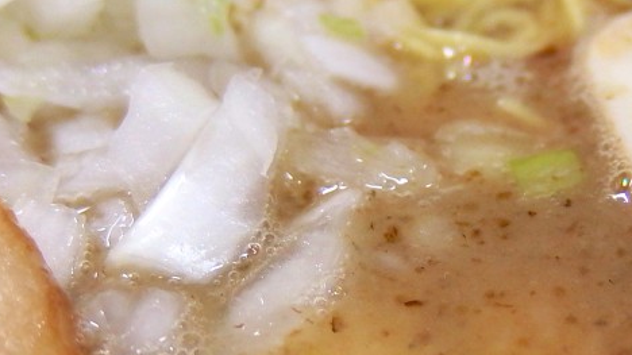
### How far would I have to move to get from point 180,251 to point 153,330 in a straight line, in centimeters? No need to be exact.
Looks like 1 centimeter.

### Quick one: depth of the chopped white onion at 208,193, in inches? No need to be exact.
About 6 inches from the camera.

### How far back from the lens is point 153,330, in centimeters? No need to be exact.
That's 14 centimeters.

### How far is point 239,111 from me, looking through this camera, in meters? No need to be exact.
About 0.15 meters from the camera.

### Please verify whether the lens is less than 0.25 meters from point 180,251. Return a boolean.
True

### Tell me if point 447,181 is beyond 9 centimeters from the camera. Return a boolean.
True

